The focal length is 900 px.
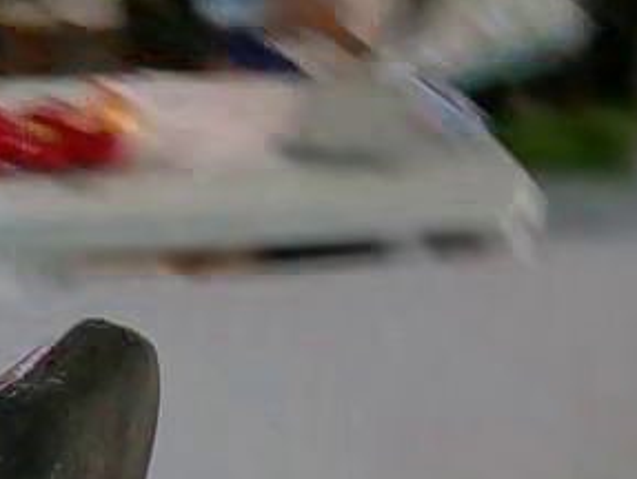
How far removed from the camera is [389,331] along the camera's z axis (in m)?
0.311

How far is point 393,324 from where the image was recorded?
1.031 ft

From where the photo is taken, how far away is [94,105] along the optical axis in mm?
1070

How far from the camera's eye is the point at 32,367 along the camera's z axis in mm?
85
